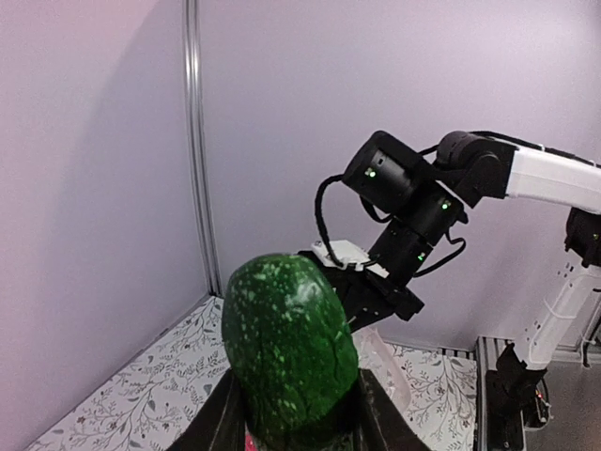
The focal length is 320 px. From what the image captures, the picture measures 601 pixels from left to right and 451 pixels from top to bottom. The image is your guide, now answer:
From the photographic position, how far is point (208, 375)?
591 millimetres

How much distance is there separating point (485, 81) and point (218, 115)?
1.939ft

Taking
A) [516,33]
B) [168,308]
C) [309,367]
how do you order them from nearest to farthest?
1. [309,367]
2. [516,33]
3. [168,308]

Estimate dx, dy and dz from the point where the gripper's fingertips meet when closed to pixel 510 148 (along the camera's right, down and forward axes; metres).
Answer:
(0.211, -0.124, 0.172)

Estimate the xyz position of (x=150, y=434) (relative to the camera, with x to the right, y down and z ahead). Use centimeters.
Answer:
(-26.1, 37.9, 44.1)

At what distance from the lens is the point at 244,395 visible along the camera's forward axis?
0.078 meters

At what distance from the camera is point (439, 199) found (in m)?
0.303

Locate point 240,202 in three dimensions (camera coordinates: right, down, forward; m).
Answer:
(-0.141, -0.047, 0.786)

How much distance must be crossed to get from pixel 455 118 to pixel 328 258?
433 mm

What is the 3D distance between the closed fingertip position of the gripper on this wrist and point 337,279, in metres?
0.202

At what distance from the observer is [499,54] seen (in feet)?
1.496

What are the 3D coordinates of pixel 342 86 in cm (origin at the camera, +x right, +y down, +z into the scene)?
(8.9, -26.8, 59.8)

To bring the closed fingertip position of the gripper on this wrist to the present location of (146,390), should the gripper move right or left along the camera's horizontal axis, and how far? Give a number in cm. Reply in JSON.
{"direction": "left", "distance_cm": 30.7}

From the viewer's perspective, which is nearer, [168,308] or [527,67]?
[527,67]

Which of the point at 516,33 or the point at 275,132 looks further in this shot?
the point at 275,132

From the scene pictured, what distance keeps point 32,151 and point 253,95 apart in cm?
47.0

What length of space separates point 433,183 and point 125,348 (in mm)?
695

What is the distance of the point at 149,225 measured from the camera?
2.197ft

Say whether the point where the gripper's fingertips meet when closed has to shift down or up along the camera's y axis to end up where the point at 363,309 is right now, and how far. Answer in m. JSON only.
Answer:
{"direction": "down", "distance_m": 0.048}

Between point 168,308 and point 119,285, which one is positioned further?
point 168,308

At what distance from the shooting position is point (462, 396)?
50.4 centimetres

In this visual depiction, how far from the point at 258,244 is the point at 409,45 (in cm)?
57.7

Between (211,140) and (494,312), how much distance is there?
0.793 meters

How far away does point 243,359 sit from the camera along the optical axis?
0.077 meters

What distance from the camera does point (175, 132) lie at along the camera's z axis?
0.706 m

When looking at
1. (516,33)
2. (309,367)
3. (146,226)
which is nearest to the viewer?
(309,367)

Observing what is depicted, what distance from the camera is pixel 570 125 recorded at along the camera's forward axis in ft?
1.437
